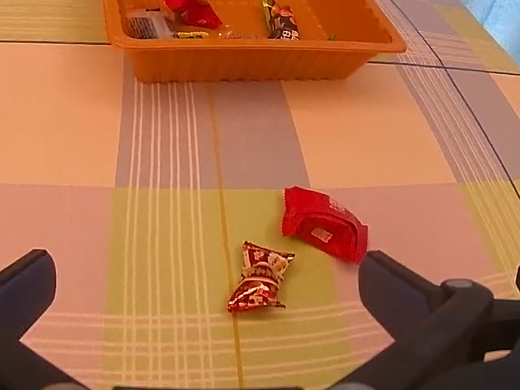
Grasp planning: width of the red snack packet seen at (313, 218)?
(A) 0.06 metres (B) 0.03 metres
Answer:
B
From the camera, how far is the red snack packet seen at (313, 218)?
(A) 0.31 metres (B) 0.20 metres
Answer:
A
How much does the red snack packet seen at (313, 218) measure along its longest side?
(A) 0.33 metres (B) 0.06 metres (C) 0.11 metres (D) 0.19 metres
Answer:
B
